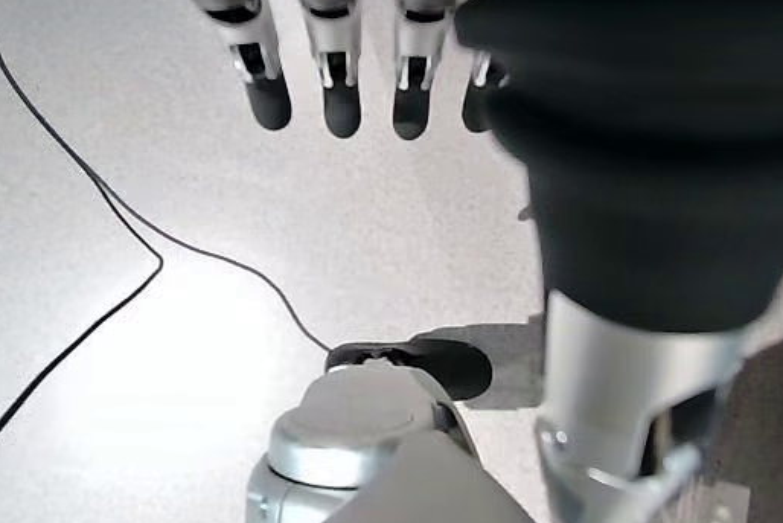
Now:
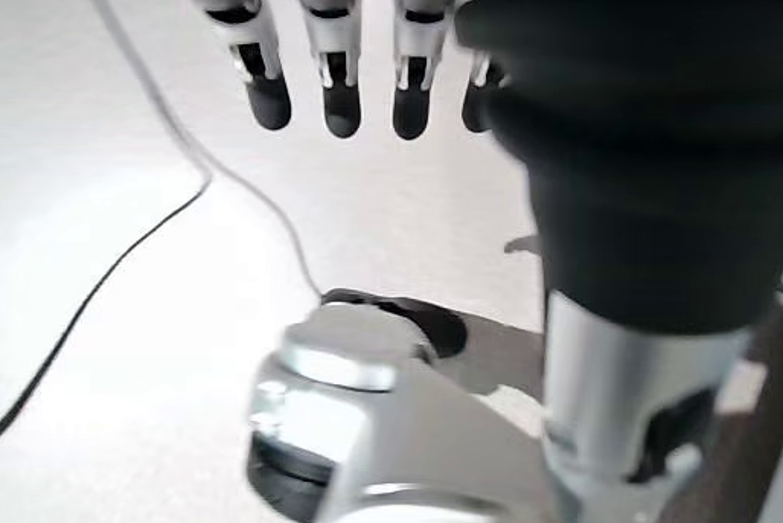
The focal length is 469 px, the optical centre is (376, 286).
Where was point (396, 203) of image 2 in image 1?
[381, 240]
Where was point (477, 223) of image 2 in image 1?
[472, 240]
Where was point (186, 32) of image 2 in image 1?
[125, 119]
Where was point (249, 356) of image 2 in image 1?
[261, 444]
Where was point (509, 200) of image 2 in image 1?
[501, 207]
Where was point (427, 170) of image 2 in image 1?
[405, 197]
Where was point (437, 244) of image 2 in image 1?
[435, 273]
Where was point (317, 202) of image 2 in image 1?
[298, 259]
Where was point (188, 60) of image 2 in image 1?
[134, 148]
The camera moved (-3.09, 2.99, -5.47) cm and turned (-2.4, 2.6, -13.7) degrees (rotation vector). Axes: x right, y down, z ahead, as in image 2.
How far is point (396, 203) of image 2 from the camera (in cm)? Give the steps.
Match in image 1: (381, 240)
Lens distortion: small
Corrected for the turn = (381, 240) rotated by (2.4, -2.6, 13.7) degrees = (373, 220)
Parallax in x = 373 - 396 = -23 px
Pixels from centre = 373 - 376 = -3 px
Depth = (focal length * move right - pixels from centre * move ahead) / parallax = (469 * (-3.09) - (-3) * (-5.47)) / (-23) = (-1449.21 - 16.41) / (-23) = -1465.62 / (-23) = 63.7 cm
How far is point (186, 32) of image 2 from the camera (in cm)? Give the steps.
Match in image 1: (125, 119)
Lens distortion: small
Corrected for the turn = (125, 119) rotated by (2.4, -2.6, 13.7) degrees = (144, 32)
Parallax in x = 144 - 186 = -42 px
Pixels from centre = 144 - 376 = -232 px
Depth = (focal length * move right - pixels from centre * move ahead) / parallax = (469 * (-3.09) - (-232) * (-5.47)) / (-42) = (-1449.21 - 1269.04) / (-42) = -2718.25 / (-42) = 64.7 cm
